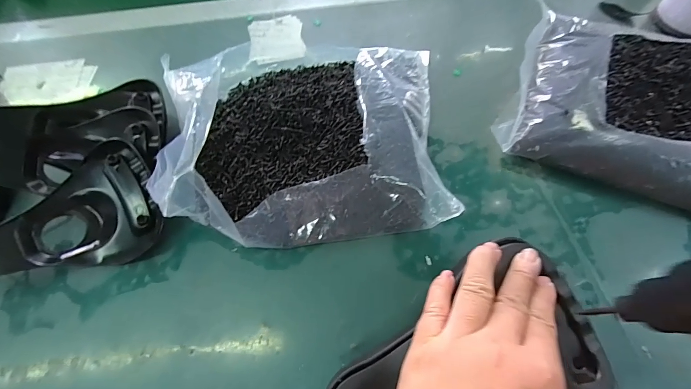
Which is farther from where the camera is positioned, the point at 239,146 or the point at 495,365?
the point at 239,146

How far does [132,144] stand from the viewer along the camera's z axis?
11.83 inches

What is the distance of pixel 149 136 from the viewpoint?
0.315 m

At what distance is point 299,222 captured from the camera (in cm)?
29.4

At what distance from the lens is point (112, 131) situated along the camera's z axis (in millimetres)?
322

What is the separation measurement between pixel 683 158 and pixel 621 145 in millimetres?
45

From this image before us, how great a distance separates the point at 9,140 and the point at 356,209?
0.319 m

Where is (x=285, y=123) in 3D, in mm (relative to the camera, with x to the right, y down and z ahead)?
(-61, -72, 334)

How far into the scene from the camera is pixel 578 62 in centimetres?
34.6

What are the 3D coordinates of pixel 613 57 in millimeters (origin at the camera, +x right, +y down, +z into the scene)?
(274, -140, 336)

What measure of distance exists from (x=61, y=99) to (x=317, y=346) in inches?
15.80

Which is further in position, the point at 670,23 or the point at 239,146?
the point at 670,23

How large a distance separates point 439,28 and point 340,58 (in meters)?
0.130

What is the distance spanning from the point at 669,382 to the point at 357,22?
455 millimetres

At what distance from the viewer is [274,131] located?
1.089 ft

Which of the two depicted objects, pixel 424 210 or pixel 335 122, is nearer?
pixel 424 210

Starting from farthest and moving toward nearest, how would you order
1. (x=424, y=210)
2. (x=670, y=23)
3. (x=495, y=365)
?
1. (x=670, y=23)
2. (x=424, y=210)
3. (x=495, y=365)

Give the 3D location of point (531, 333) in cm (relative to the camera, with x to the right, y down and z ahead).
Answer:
(10.3, 7.7, 18.2)

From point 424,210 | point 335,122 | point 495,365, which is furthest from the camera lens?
point 335,122

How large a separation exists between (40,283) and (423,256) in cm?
34.2

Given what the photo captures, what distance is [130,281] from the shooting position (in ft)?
0.962

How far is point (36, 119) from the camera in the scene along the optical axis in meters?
0.307

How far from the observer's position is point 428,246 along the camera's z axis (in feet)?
0.973
